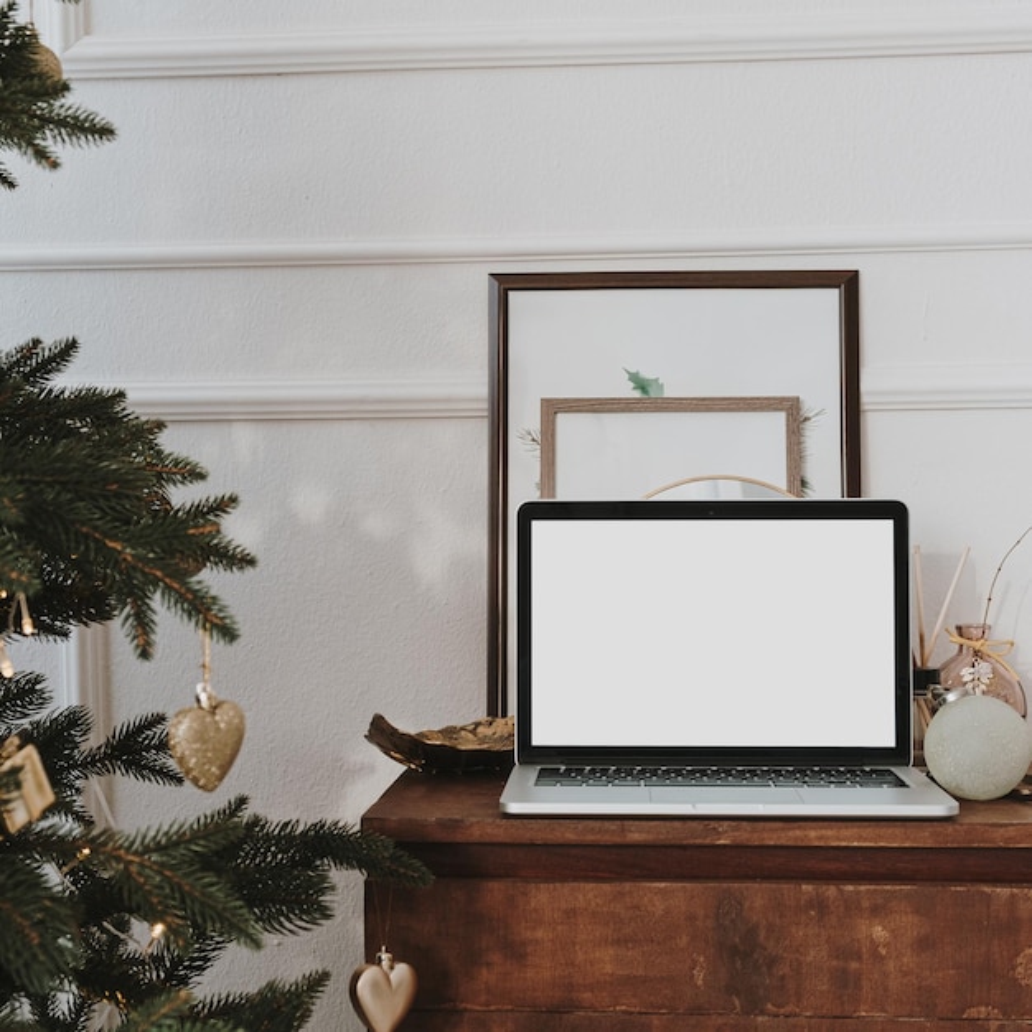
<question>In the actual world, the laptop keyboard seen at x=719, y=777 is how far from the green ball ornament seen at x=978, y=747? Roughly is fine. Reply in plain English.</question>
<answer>0.2 metres</answer>
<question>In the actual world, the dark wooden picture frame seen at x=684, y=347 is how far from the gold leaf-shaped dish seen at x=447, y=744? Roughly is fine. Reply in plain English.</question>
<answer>Roughly 0.4 metres in a straight line.</answer>
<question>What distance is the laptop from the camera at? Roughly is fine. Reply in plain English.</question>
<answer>Estimated at 1.3 metres.</answer>
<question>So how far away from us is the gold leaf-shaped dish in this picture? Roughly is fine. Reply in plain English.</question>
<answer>Roughly 1.3 metres.</answer>
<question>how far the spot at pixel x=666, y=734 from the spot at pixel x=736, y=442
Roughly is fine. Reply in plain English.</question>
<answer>Best guess: 0.3 metres.</answer>
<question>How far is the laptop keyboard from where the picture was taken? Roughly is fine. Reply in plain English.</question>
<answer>1.3 metres, roughly.</answer>
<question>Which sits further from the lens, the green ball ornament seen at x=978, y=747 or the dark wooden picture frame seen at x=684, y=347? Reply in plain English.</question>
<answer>My answer is the dark wooden picture frame.</answer>
